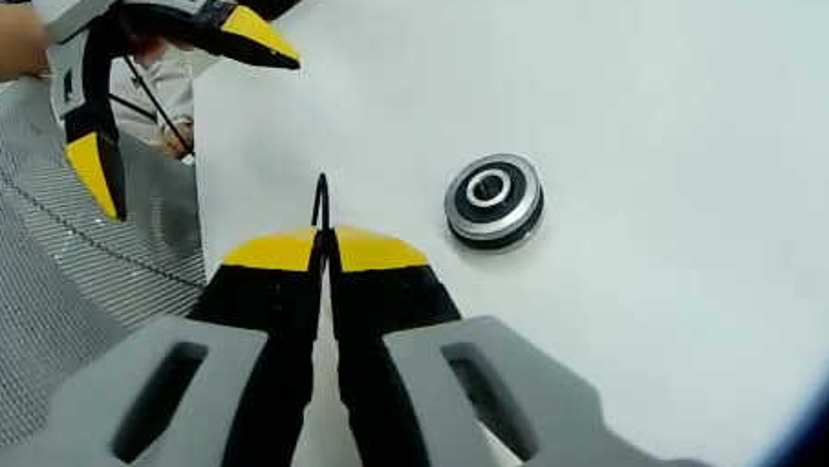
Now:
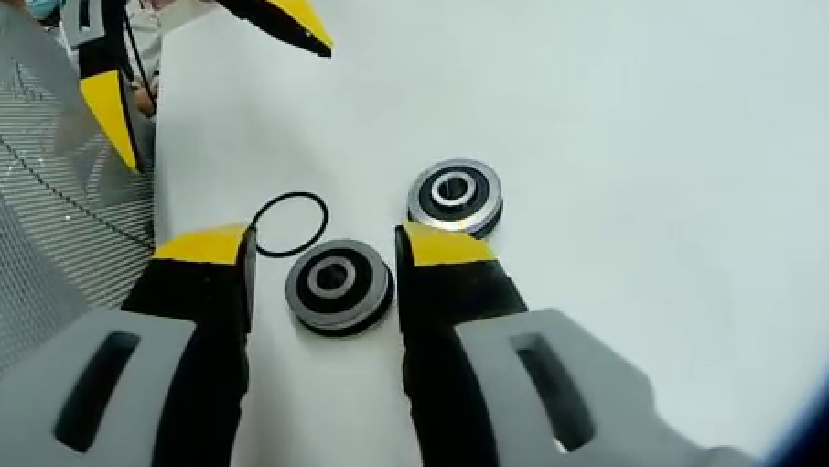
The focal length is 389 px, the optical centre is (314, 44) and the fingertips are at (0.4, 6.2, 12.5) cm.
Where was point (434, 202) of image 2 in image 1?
[471, 205]
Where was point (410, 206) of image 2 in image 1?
[448, 212]
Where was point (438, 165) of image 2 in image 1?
[471, 166]
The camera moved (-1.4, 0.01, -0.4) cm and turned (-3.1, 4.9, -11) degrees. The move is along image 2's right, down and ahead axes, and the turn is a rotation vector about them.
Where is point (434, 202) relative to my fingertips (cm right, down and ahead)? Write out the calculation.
In image 1: (471, 205)
Lens distortion: large, but it mostly cancels out here
With the camera's turn undone = (471, 205) rotated by (3.1, -4.9, 11) degrees = (401, 200)
Shift in x = 401 - 434 = -33 px
Pixels from centre = 401 - 314 = 87 px
Depth = (focal length · move right - pixels from centre · move ahead) / shift = (389 · (-1.4) - 87 · (-0.4)) / (-33) = (-544.6 - (-34.8)) / (-33) = -509.8 / (-33) = 15.4 cm
Right of the camera ≈ 5.3 cm
Down from the camera ≈ 6.9 cm
From the fingertips = (right, down, depth) - fingertips = (5.3, 6.9, 15.4) - (0.4, 6.2, 12.5) = (4.9, 0.7, 2.9) cm
Between the fingers? no
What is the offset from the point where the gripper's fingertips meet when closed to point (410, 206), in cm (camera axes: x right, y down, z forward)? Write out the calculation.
In image 1: (448, 212)
Lens distortion: large, but it mostly cancels out here
With the camera's turn undone = (448, 212) rotated by (3.1, -4.9, 11) degrees = (379, 203)
Shift in x = 379 - 410 = -31 px
Pixels from centre = 379 - 314 = 65 px
Depth = (focal length · move right - pixels from centre · move ahead) / shift = (389 · (-1.4) - 65 · (-0.4)) / (-31) = (-544.6 - (-26)) / (-31) = -518.6 / (-31) = 16.7 cm
Right of the camera ≈ 4.5 cm
Down from the camera ≈ 7.6 cm
From the fingertips = (right, down, depth) - fingertips = (4.5, 7.6, 16.7) - (0.4, 6.2, 12.5) = (4.1, 1.4, 4.2) cm
Between the fingers? no
